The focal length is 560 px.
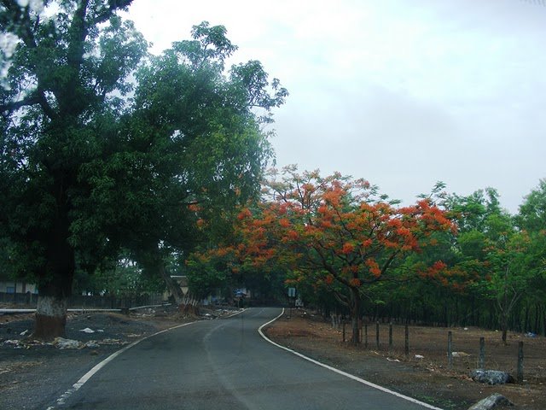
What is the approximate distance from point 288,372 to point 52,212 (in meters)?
9.75

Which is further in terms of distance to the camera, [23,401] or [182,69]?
[182,69]

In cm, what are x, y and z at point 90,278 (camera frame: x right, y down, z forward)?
(-1875, 747, 5766)

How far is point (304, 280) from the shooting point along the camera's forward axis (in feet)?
97.1

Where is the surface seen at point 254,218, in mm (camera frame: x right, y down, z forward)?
(-816, 589, 25047)

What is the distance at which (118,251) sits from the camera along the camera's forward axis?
2006cm

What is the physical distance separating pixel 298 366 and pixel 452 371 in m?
4.39

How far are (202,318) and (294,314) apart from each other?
1543 centimetres

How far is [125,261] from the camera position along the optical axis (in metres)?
66.9

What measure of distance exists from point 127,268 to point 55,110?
60343 mm

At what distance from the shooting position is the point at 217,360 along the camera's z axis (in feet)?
49.9

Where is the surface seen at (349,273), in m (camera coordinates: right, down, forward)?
(3.23, 2.90, 23.80)

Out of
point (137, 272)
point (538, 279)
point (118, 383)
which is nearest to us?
point (118, 383)

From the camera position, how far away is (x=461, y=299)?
2092 inches

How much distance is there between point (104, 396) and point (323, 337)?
21.7 metres

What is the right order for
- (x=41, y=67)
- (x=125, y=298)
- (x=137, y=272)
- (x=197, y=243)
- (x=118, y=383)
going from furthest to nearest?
1. (x=137, y=272)
2. (x=125, y=298)
3. (x=197, y=243)
4. (x=41, y=67)
5. (x=118, y=383)

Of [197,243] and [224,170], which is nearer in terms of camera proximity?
[224,170]

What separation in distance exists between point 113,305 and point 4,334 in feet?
107

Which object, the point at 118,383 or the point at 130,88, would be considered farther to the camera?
the point at 130,88

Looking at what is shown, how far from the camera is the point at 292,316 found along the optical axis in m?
59.2

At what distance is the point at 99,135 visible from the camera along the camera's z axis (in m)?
17.2

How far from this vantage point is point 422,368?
1541cm

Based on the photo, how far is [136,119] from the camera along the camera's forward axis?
17812mm
